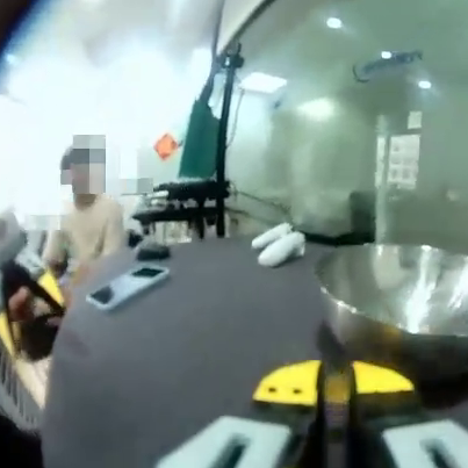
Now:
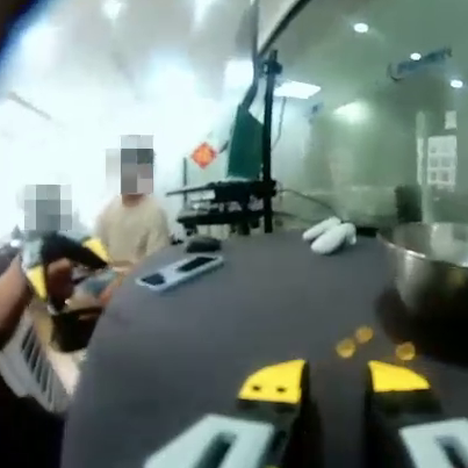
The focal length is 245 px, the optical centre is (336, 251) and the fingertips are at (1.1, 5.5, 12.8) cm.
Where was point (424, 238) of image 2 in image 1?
[367, 264]
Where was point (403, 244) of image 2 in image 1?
[344, 273]
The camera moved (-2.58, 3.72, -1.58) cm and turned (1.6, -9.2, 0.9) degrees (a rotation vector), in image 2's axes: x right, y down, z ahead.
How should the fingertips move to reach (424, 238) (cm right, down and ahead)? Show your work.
Same point in image 1: (367, 264)
Lens distortion: small
Without the rotation = (367, 264) rotated by (-1.6, 9.2, -0.9) degrees = (409, 271)
Disparity in y = 271 − 238 = 33 px
Pixels from centre = 271 − 251 = 20 px
Depth = (focal length × move down − pixels from centre × move ahead) ÷ disparity = (245 × 3.72 − 20 × (-1.58)) ÷ 33 = (911.4 − (-31.6)) ÷ 33 = 943 ÷ 33 = 28.6 cm
Right of the camera ≈ 10.8 cm
Down from the camera ≈ -1.6 cm
Offset = (right, down, depth) − fingertips = (10.8, -1.6, 28.6) − (1.1, 5.5, 12.8) = (9.7, -7.1, 15.8) cm
Between the fingers? no
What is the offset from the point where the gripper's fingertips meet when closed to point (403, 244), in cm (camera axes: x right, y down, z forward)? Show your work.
Same point in image 1: (344, 273)
Lens distortion: small
Without the rotation = (344, 273) rotated by (-1.6, 9.2, -0.9) degrees = (384, 280)
Disparity in y = 280 − 244 = 36 px
Pixels from centre = 280 − 251 = 29 px
Depth = (focal length × move down − pixels from centre × move ahead) ÷ disparity = (245 × 3.72 − 29 × (-1.58)) ÷ 36 = (911.4 − (-45.82)) ÷ 36 = 957.22 ÷ 36 = 26.6 cm
Right of the camera ≈ 7.5 cm
Down from the camera ≈ -0.8 cm
Offset = (right, down, depth) − fingertips = (7.5, -0.8, 26.6) − (1.1, 5.5, 12.8) = (6.4, -6.3, 13.8) cm
Between the fingers? no
